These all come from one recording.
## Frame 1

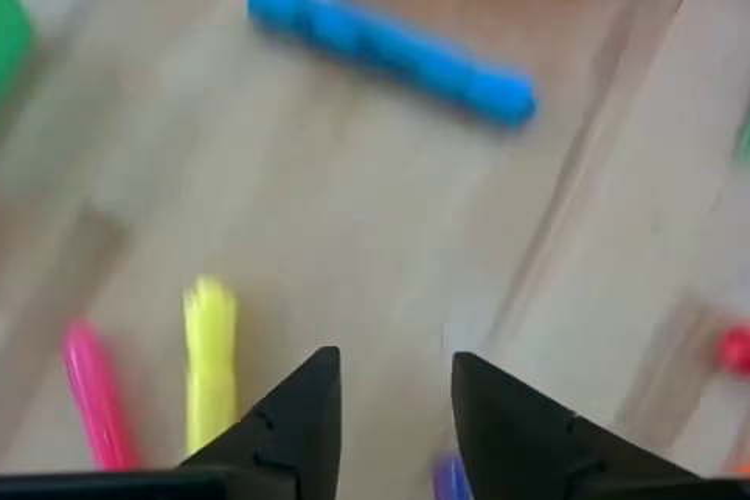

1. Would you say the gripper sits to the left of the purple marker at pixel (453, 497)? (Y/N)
Y.
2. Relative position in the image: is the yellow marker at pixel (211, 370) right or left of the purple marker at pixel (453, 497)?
Left.
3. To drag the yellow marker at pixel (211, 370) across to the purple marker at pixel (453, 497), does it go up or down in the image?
Down.
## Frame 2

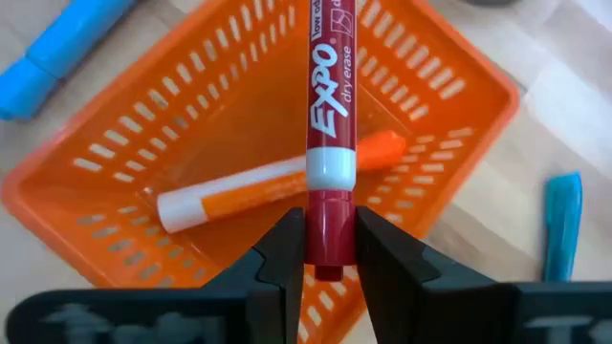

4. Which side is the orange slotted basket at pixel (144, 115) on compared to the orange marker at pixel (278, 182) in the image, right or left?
Left.
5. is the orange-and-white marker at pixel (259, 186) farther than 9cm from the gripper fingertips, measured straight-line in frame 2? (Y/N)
N.
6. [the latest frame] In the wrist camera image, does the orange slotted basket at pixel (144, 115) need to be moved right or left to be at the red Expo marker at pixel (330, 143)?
Right.
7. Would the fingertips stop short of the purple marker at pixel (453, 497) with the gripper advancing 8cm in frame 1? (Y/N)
N.
